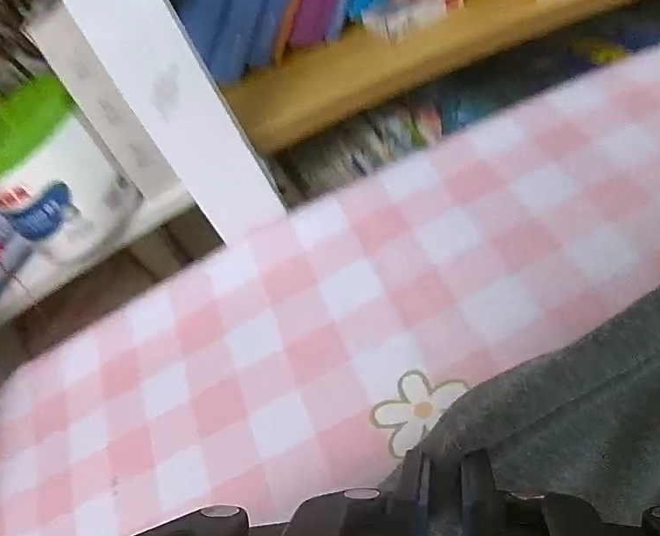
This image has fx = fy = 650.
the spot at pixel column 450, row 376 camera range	252 mm
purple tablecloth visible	false
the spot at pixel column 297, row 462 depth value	254 mm
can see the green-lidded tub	true
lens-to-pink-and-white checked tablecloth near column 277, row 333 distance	304 mm
